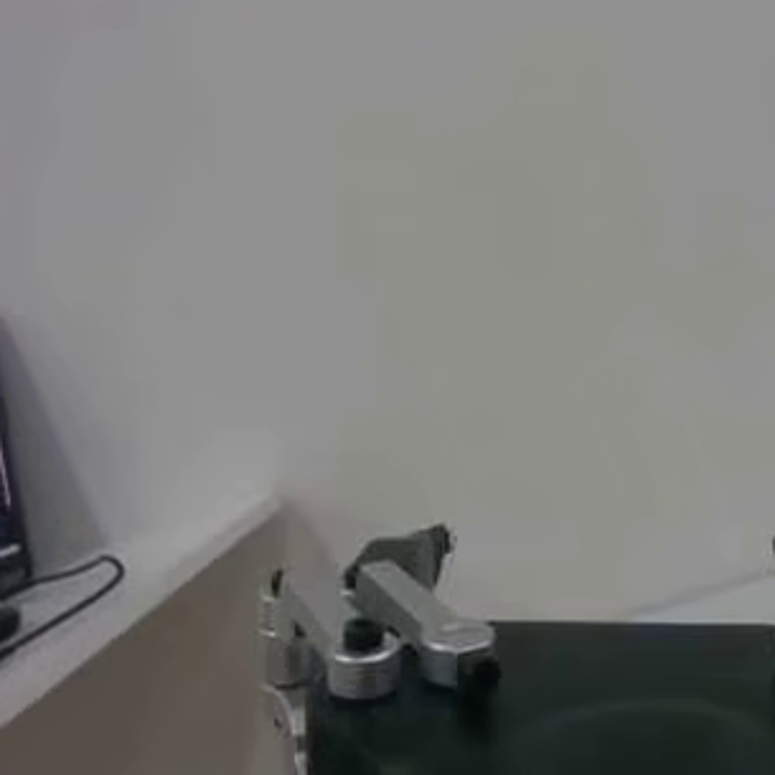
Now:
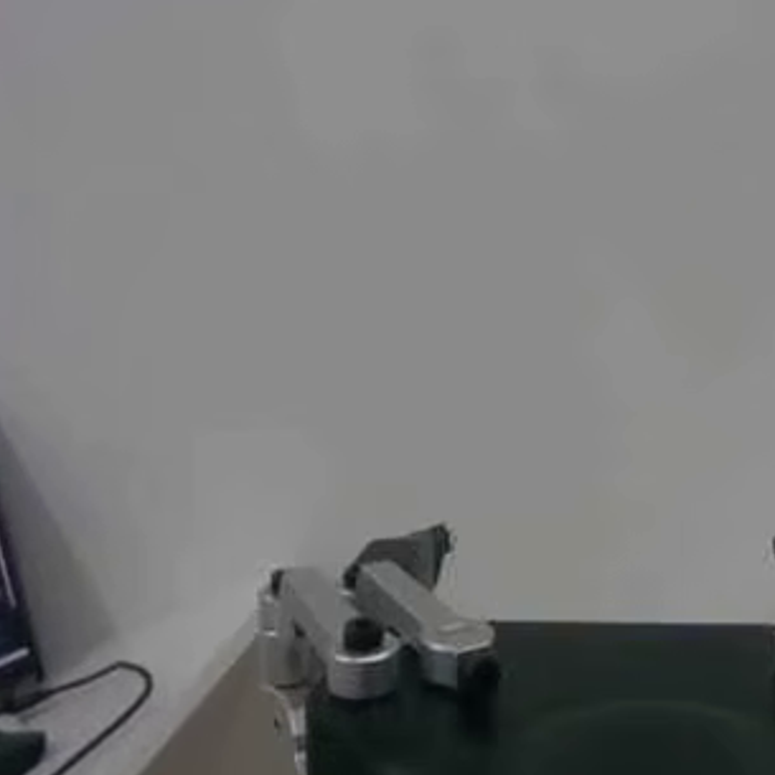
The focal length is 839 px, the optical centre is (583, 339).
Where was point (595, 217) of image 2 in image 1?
[589, 171]
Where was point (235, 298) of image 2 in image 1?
[238, 226]
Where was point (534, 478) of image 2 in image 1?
[512, 423]
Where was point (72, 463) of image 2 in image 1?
[74, 375]
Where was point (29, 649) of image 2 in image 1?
[20, 545]
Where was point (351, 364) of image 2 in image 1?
[345, 298]
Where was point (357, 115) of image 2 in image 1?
[366, 57]
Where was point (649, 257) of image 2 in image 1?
[638, 214]
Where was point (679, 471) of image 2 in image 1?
[653, 426]
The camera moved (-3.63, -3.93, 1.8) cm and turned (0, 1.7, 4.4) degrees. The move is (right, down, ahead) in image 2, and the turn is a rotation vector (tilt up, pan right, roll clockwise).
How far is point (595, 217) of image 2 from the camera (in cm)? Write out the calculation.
Same point in image 1: (589, 171)
Lens distortion: small
Corrected for the turn = (589, 171) rotated by (0, -1.7, -4.4) degrees = (551, 172)
Parallax in y = 172 - 217 = -45 px
Pixels from centre = 172 - 339 = -167 px
Depth = (focal length * move down - pixels from centre * move ahead) / parallax = (839 * (-3.93) - (-167) * 1.8) / (-45) = (-3297.27 - (-300.6)) / (-45) = -2996.67 / (-45) = 66.6 cm
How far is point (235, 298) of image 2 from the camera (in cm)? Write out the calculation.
Same point in image 1: (238, 226)
Lens distortion: small
Corrected for the turn = (238, 226) rotated by (0, -1.7, -4.4) degrees = (201, 253)
Parallax in y = 253 - 298 = -45 px
Pixels from centre = 253 - 339 = -86 px
Depth = (focal length * move down - pixels from centre * move ahead) / parallax = (839 * (-3.93) - (-86) * 1.8) / (-45) = (-3297.27 - (-154.8)) / (-45) = -3142.47 / (-45) = 69.8 cm
